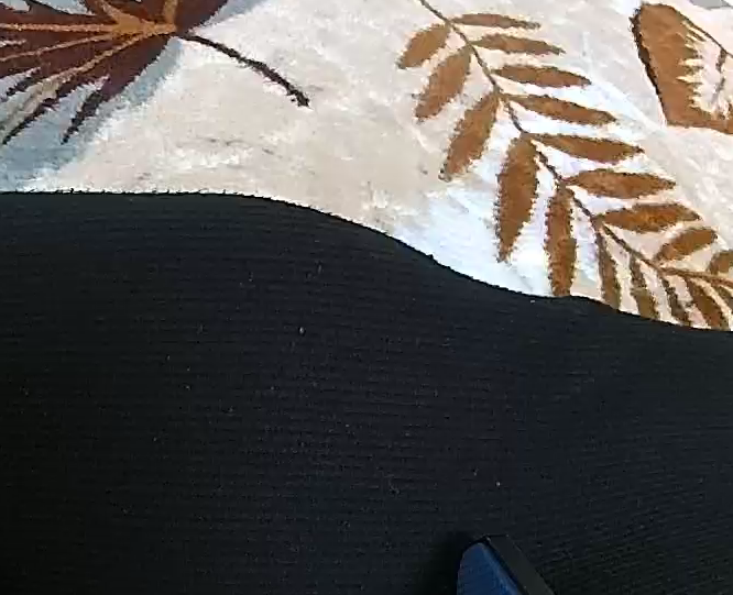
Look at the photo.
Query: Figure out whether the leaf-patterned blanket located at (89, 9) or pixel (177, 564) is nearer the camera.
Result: pixel (177, 564)
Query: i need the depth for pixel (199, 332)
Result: approximately 11.1 centimeters
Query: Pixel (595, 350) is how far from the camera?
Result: approximately 14.8 centimeters
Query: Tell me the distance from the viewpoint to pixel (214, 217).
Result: approximately 12.2 centimeters
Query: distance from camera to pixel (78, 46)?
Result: approximately 16.8 centimeters
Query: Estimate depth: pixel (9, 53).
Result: approximately 16.2 centimeters
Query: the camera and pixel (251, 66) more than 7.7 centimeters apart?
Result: yes
